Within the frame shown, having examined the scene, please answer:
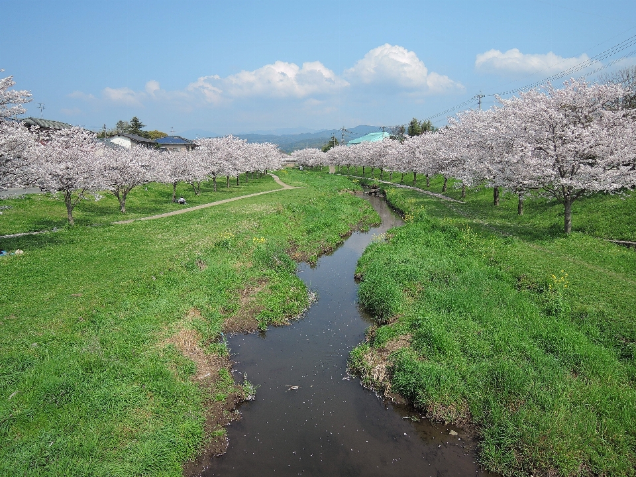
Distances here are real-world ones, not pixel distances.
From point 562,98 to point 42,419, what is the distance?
35486mm

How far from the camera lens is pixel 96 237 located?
88.0ft

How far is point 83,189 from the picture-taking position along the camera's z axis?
30922mm

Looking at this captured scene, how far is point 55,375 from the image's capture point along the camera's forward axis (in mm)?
11711

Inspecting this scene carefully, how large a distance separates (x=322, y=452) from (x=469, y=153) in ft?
105

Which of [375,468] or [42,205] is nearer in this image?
[375,468]

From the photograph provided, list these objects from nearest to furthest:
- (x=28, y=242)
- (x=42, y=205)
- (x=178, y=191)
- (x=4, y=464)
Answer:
(x=4, y=464) < (x=28, y=242) < (x=42, y=205) < (x=178, y=191)

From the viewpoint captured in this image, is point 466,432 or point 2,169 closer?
point 466,432

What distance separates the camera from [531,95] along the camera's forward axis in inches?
1195

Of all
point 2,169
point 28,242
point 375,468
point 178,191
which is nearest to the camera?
point 375,468

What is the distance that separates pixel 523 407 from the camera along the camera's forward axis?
11.5 meters

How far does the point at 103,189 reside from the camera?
107 ft

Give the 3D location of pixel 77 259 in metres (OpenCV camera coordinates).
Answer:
(-13.99, 1.22, 21.83)

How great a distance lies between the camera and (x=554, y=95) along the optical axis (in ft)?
95.3

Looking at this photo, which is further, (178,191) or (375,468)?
(178,191)

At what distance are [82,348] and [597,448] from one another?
1627 cm

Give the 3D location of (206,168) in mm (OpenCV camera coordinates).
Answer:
(-17128, -10724, 57500)

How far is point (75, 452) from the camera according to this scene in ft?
31.4

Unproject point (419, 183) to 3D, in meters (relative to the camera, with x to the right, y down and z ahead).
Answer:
(18.79, -10.29, 69.69)

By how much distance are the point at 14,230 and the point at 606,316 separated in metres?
36.4

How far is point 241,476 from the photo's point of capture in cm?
1037

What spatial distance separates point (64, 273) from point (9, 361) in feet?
27.6

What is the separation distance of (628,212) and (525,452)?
24.1 metres
